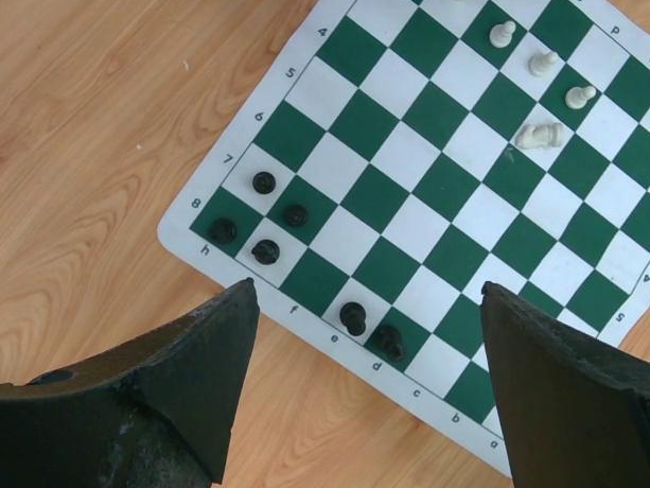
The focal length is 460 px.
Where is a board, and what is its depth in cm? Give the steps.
Pixel: (385, 111)
Opposite edges: (283, 49), (647, 308)
Size in the image = √((647 - 283)² + (308 - 49)²) = 447 px
True size ≈ 33.6 cm
Distance = focal length × true size / size in the image = 460 × 33.6 / 447 = 34.6 cm
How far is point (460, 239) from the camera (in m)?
0.34
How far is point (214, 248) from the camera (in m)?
0.32
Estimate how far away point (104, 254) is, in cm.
31.3
